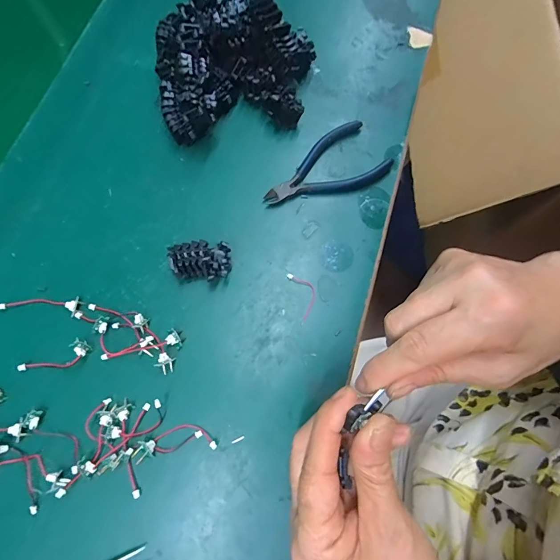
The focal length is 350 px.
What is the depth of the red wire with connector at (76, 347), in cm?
26.8
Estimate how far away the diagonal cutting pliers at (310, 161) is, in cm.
32.3
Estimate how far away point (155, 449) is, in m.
0.252
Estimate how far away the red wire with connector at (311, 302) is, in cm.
29.1
